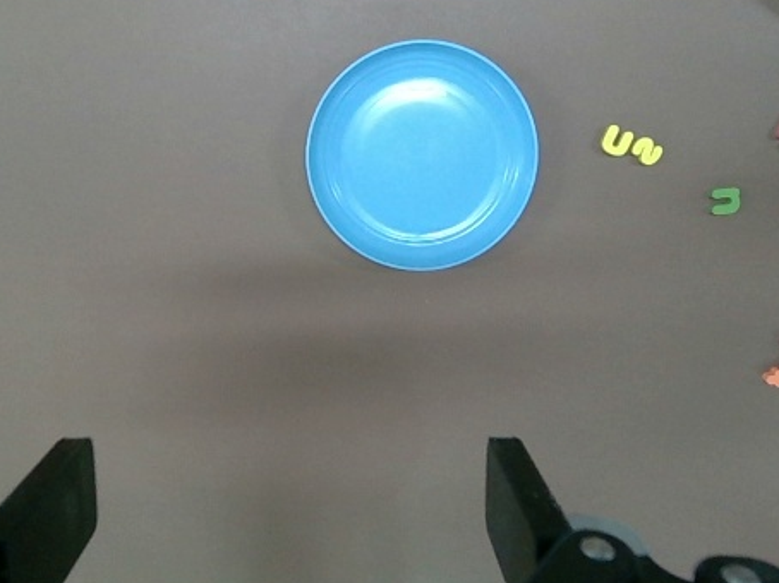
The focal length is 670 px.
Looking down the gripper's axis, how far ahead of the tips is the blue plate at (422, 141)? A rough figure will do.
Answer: About 17 in along the axis.
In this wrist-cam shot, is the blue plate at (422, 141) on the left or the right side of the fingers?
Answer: I'm going with right.
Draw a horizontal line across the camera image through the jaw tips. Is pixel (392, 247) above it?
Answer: Yes.
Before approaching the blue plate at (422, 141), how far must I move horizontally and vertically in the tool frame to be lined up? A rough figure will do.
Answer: It's 3 in right and 3 in up.
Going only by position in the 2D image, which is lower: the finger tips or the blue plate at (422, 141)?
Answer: In the 2D image, the finger tips appear lower than the blue plate at (422, 141).
